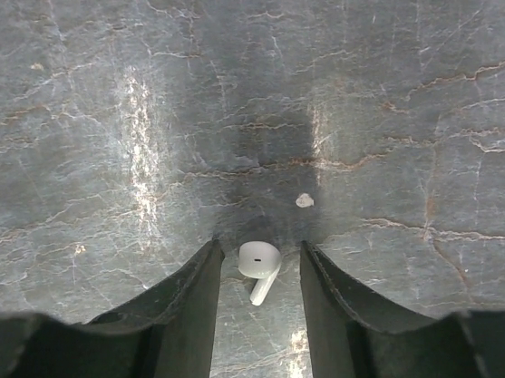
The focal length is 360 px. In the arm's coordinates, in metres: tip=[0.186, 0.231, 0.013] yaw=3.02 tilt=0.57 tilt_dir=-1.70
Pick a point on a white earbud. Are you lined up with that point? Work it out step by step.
White earbud: at (259, 257)
Going straight down, the gripper lands at: (260, 249)
Error right in the picture ≈ -0.001 m
Error up in the picture ≈ -0.003 m
Picture right, in the arm's axes = (cos(yaw), sin(yaw)) = (cos(3.02), sin(3.02)) = (-0.993, 0.121)
Picture up, in the arm's axes = (-sin(yaw), cos(yaw)) = (-0.121, -0.993)
Move = error right × picture right + error up × picture up = -0.001 × (-0.993, 0.121) + (-0.003) × (-0.121, -0.993) = (0.001, 0.003) m
Target = tip + move = (0.186, 0.231) + (0.001, 0.003) = (0.187, 0.234) m
Distance to move = √(0.001² + 0.003²) = 0.003 m
Lined up (within 0.02 m)? 0.003 < 0.02, so yes
